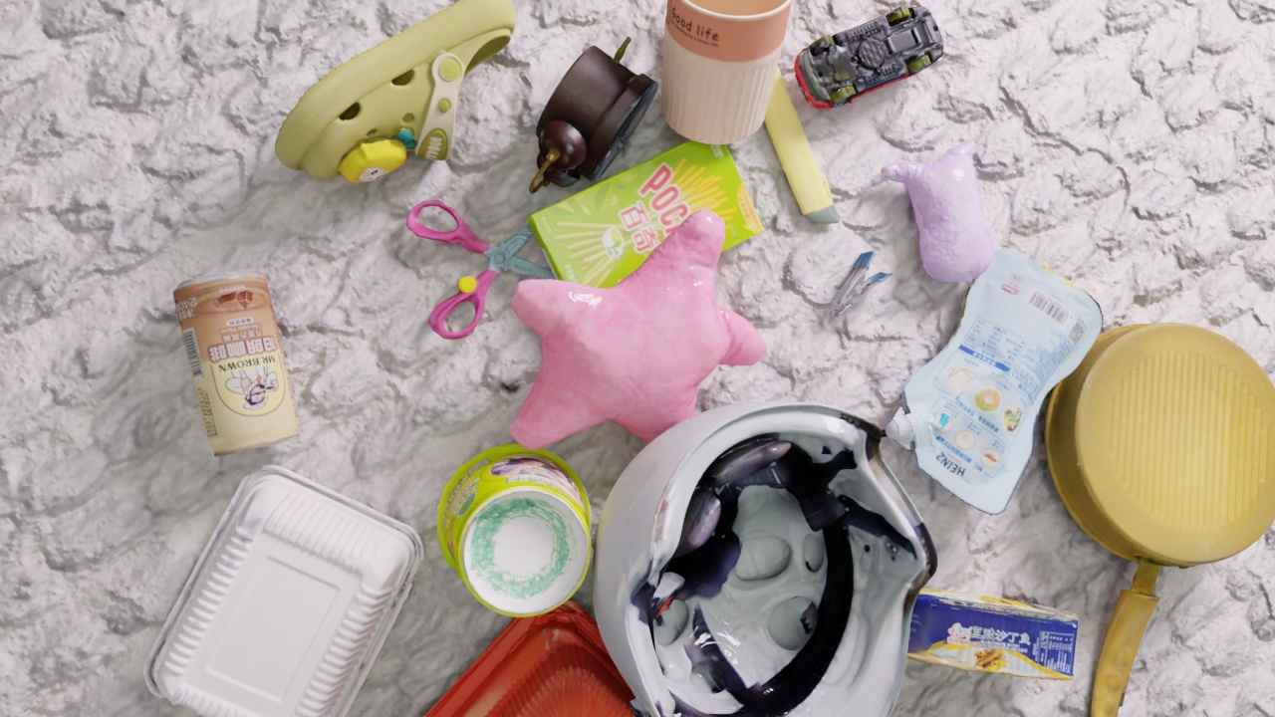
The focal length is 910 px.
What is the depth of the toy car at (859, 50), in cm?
69.7
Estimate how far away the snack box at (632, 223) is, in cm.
67.0
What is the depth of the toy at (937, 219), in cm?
71.0
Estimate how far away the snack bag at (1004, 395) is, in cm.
70.7
